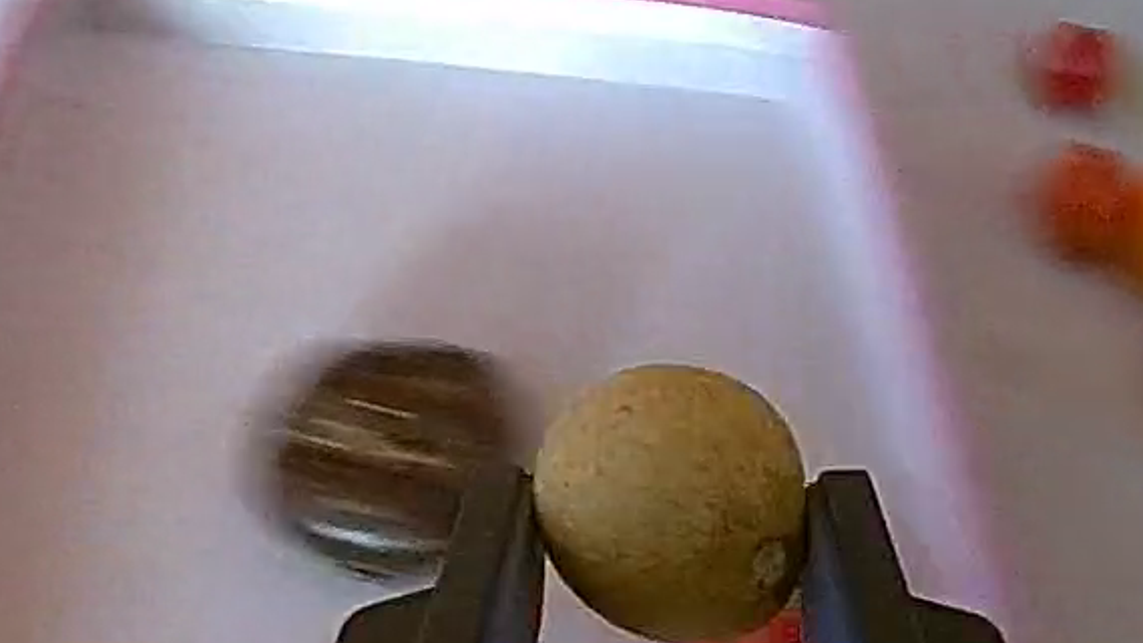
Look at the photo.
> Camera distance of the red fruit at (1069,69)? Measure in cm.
34 centimetres.
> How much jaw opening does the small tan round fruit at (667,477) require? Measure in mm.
24 millimetres.
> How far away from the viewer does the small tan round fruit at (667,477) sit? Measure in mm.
105 millimetres.
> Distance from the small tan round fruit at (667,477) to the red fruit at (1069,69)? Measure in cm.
27 centimetres.
